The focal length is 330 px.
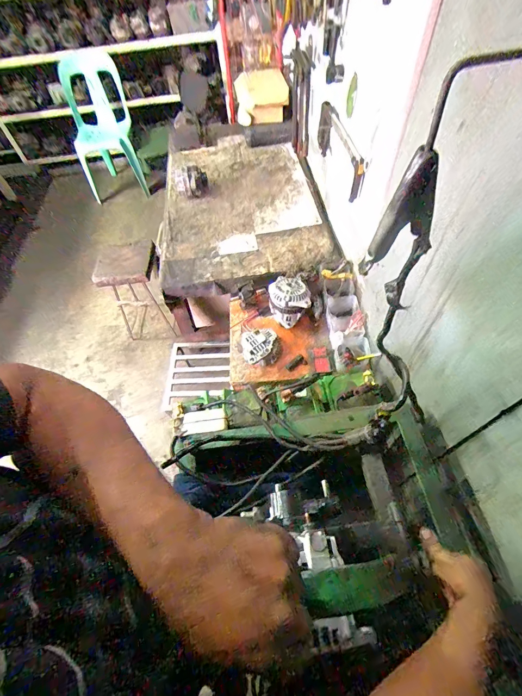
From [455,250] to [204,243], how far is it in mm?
1156

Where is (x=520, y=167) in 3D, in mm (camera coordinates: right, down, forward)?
(348, -243, 443)

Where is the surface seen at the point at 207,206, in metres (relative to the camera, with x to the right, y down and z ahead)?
(-0.251, -0.662, 1.546)

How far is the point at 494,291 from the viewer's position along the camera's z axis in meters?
0.511

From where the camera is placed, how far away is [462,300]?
59.1 cm

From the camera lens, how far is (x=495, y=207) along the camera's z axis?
489mm

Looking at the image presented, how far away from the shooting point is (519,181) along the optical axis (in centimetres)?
44.6

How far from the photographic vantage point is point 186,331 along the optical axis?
72.11 inches

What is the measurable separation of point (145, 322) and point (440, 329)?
5.447ft

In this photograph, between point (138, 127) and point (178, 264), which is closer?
point (178, 264)

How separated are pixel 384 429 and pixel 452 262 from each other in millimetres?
355

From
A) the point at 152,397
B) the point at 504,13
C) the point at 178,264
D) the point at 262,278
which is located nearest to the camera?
the point at 504,13

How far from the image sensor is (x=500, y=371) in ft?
1.770

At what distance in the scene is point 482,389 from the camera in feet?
1.936

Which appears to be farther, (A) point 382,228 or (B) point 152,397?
(B) point 152,397

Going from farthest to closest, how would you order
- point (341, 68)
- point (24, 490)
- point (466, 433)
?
1. point (341, 68)
2. point (466, 433)
3. point (24, 490)

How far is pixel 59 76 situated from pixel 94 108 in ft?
0.879

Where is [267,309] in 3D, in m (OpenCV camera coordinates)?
(0.025, -0.154, 1.305)

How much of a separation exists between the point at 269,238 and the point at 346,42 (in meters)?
0.679

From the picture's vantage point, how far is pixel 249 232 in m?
1.440

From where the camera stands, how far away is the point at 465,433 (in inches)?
26.07

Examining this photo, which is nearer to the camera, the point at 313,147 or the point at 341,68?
the point at 341,68

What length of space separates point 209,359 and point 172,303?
11.82 inches
